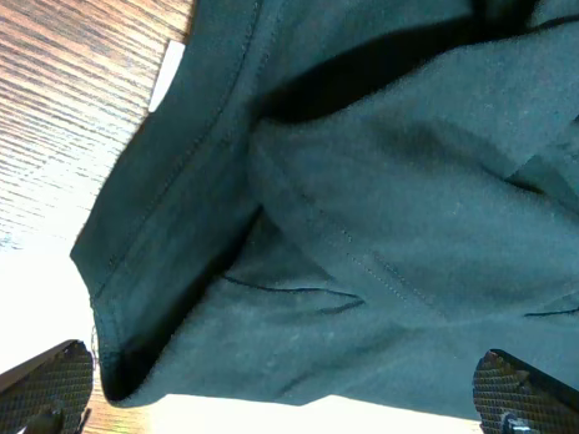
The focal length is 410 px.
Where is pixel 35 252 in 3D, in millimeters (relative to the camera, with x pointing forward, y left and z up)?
(168, 107, -15)

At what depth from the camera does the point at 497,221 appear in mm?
177

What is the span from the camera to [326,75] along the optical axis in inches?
5.70

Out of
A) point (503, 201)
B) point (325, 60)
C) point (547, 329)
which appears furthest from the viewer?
point (547, 329)

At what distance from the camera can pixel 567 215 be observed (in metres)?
0.19

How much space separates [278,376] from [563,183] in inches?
6.72

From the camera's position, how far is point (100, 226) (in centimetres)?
16.6

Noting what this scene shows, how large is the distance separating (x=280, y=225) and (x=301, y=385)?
0.11 meters

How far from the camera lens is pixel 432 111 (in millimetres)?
146

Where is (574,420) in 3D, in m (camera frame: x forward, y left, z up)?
(0.064, -0.046, -0.033)

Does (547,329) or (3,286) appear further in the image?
(547,329)

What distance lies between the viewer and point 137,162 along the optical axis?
0.15 metres

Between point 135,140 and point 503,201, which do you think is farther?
point 503,201

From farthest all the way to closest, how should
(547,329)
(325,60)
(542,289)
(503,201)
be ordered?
(547,329)
(542,289)
(503,201)
(325,60)

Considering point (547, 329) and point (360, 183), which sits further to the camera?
point (547, 329)

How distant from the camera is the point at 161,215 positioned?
0.542 feet

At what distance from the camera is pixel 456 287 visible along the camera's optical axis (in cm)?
20.5

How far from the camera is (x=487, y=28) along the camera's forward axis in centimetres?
14.2

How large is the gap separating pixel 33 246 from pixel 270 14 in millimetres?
132

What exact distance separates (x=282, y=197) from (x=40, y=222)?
0.10 metres

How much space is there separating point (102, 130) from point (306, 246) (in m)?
0.09

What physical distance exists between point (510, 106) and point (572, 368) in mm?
214

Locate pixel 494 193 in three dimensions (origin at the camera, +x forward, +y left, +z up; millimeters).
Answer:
(167, -85, 9)
